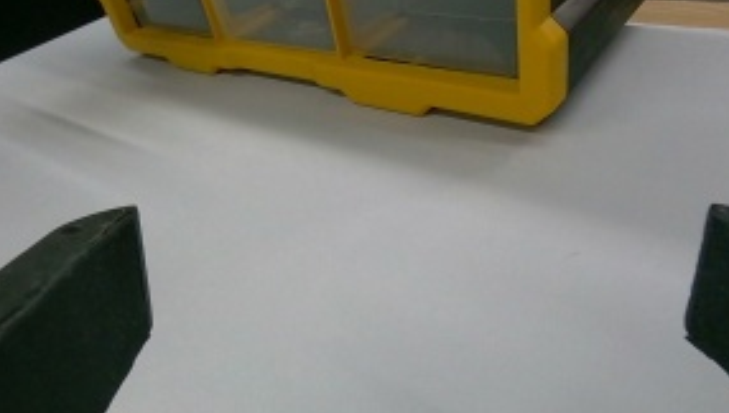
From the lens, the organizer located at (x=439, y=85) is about 29 centimetres away.
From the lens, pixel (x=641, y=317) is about 18 centimetres away.
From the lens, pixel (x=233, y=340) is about 21 centimetres away.
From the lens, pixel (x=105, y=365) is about 8 centimetres away.
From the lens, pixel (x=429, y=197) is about 25 centimetres away.
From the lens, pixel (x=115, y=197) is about 31 centimetres away.
